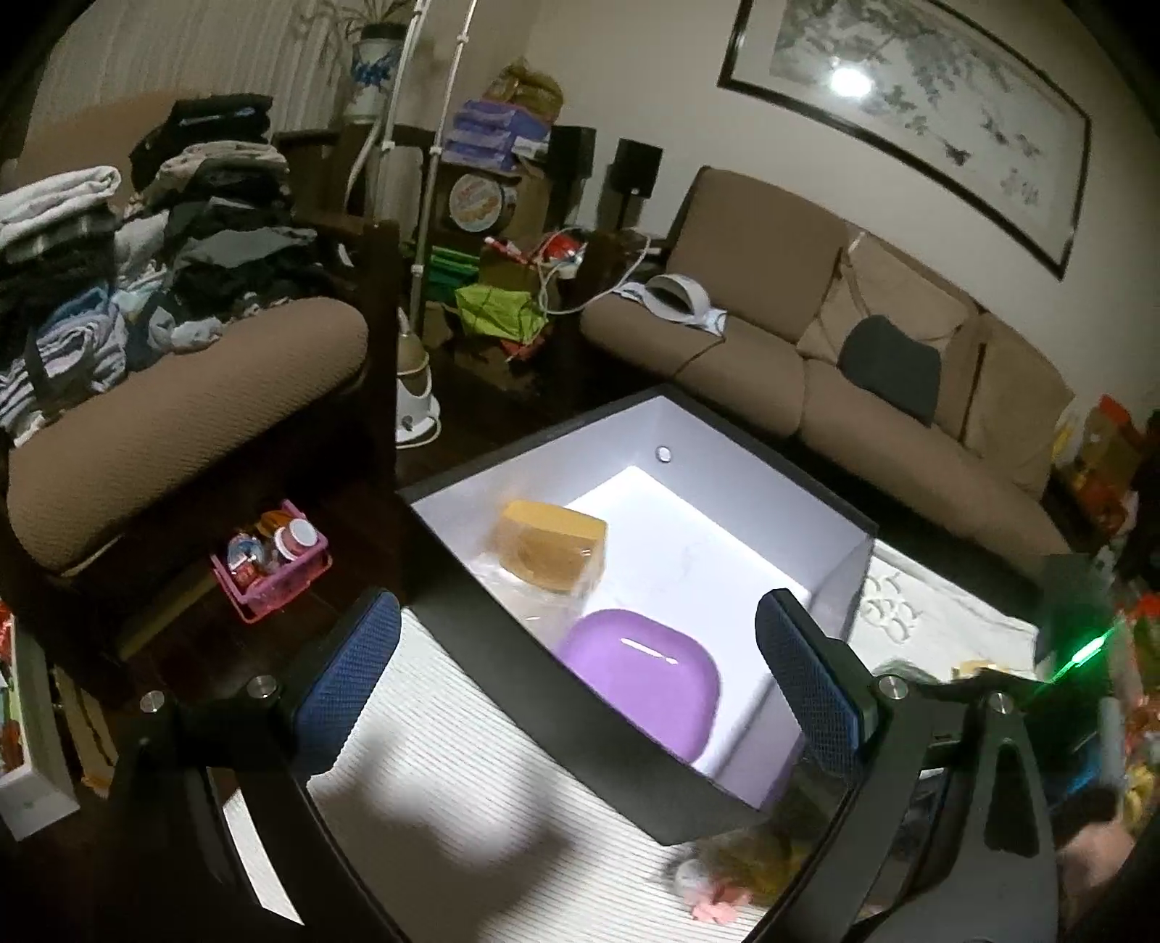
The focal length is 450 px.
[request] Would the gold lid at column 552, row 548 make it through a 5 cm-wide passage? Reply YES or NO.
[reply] NO
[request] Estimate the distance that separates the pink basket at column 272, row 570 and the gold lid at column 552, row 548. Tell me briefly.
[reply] Roughly 59.1 cm in a straight line.
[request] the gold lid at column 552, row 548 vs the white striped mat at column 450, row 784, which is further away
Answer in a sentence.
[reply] The gold lid, it's more distant.
